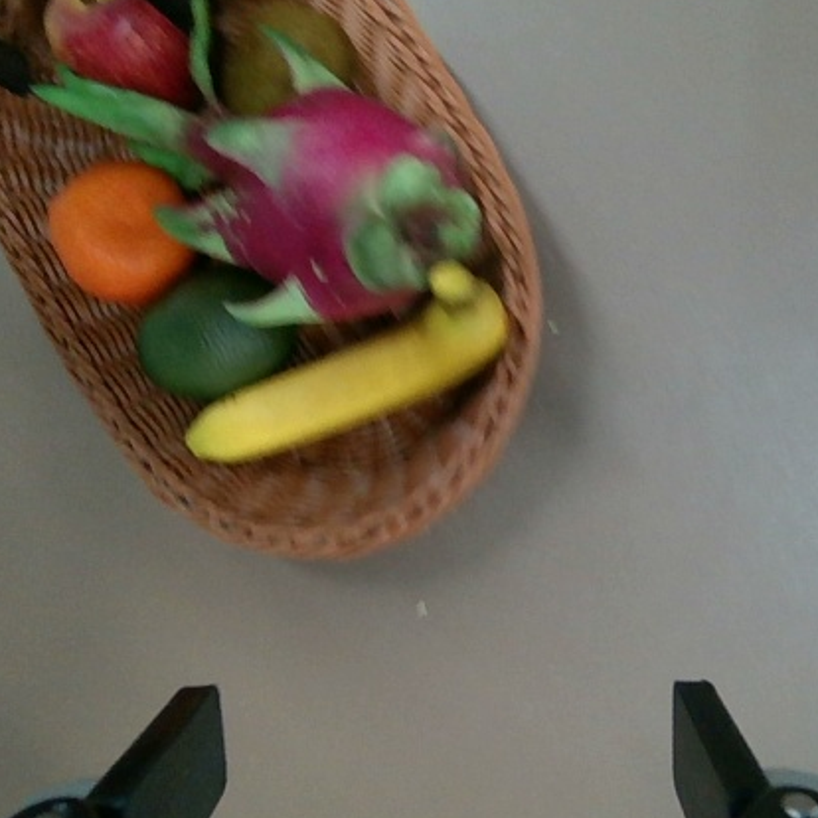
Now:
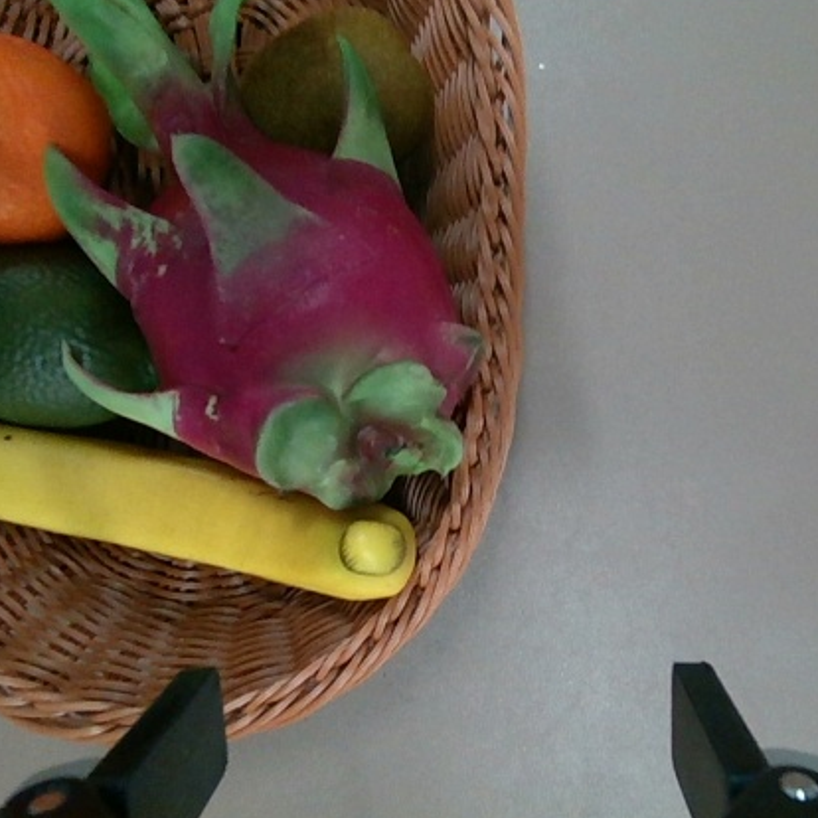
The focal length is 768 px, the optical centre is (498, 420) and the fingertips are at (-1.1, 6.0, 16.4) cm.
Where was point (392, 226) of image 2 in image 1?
[352, 104]
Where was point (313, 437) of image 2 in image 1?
[379, 245]
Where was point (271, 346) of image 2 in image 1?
[323, 207]
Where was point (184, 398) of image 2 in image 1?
[299, 275]
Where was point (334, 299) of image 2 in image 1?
[340, 157]
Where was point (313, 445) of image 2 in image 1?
[382, 249]
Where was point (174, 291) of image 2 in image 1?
[259, 223]
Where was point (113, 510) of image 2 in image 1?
[317, 404]
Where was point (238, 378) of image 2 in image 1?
[319, 240]
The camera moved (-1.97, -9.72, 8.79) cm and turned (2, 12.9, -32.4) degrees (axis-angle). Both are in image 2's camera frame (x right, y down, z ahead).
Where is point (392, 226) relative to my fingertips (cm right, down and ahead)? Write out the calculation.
Same point in image 1: (352, 104)
Lens distortion: small
Corrected for the turn = (352, 104) rotated by (-2, -12.9, 32.4) degrees = (372, 44)
Disparity in y = 44 - 226 = -182 px
Pixels from centre = 44 - 420 = -376 px
Depth = (focal length * move down - pixels from centre * move ahead) / disparity = (768 * (-9.72) - (-376) * 8.79) / (-182) = (-7464.96 - (-3305.04)) / (-182) = -4159.92 / (-182) = 22.9 cm
Right of the camera = (x - centre x) * depth / focal length = (392 - 498) * 22.9 / 768 = -3.2 cm
Down from the camera = (y - centre y) * depth / focal length = (226 - 420) * 22.9 / 768 = -5.8 cm
Offset = (right, down, depth) - fingertips = (-3.2, -5.8, 22.9) - (-1.1, 6.0, 16.4) = (-2.1, -11.8, 6.5) cm
Between the fingers? no
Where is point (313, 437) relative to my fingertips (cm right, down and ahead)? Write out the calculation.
Same point in image 1: (379, 245)
Lens distortion: small
Corrected for the turn = (379, 245) rotated by (-2, -12.9, 32.4) degrees = (317, 178)
Disparity in y = 178 - 437 = -259 px
Pixels from centre = 178 - 420 = -242 px
Depth = (focal length * move down - pixels from centre * move ahead) / disparity = (768 * (-9.72) - (-242) * 8.79) / (-259) = (-7464.96 - (-2127.18)) / (-259) = -5337.78 / (-259) = 20.6 cm
Right of the camera = (x - centre x) * depth / focal length = (313 - 498) * 20.6 / 768 = -5.0 cm
Down from the camera = (y - centre y) * depth / focal length = (437 - 420) * 20.6 / 768 = 0.5 cm
Offset = (right, down, depth) - fingertips = (-5.0, 0.5, 20.6) - (-1.1, 6.0, 16.4) = (-3.9, -5.5, 4.2) cm
Between the fingers? no
